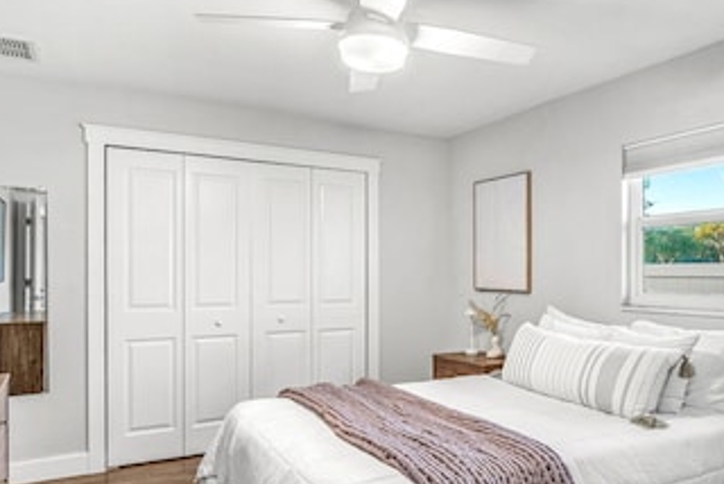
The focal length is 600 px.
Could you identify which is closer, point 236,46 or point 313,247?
point 236,46

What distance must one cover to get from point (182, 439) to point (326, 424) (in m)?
2.14

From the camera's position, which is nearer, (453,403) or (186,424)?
(453,403)

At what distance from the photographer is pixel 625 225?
11.6 ft

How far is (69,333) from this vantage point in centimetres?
406

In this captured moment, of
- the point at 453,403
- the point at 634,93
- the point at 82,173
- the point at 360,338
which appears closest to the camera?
the point at 453,403

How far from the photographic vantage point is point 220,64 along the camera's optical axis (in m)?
3.65

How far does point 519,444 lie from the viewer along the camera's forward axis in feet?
6.96

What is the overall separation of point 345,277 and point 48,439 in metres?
2.25

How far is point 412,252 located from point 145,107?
7.55ft

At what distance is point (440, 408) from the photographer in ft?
9.04

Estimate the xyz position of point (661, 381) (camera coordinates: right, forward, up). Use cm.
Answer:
(137, 254, -64)

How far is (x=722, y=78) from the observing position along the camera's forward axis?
2.94 meters

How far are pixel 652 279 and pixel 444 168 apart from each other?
234 cm

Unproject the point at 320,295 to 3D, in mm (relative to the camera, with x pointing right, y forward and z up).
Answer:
(-295, 4771, -431)

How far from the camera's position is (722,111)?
2.93m

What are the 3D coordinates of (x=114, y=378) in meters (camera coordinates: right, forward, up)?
(-1.58, 4.13, -0.91)

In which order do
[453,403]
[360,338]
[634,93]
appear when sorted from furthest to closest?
1. [360,338]
2. [634,93]
3. [453,403]

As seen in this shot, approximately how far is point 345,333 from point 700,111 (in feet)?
9.91

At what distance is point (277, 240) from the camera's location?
464 cm

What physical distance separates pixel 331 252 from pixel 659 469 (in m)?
3.14

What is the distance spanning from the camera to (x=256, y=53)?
11.3ft
